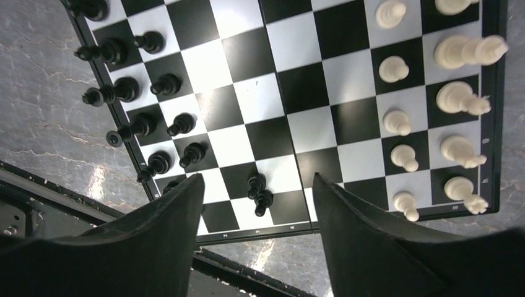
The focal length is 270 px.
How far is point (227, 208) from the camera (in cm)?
23.7
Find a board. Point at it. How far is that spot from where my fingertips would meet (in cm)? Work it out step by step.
Where the fingertips would meet: pixel (257, 180), depth ≈ 14.9 cm
Board: pixel (291, 93), depth ≈ 19.2 cm
Forward = object depth − fingertip depth = 19.2 − 14.9 = 4.3 cm
Right of the fingertips ≈ 2.4 cm
Down from the fingertips ≈ -5.8 cm
Distance = √(forward² + right² + down²) = √(4.3² + 2.4² + (-5.8)²) = 7.6 cm
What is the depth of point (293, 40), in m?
0.180
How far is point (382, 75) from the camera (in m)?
0.175
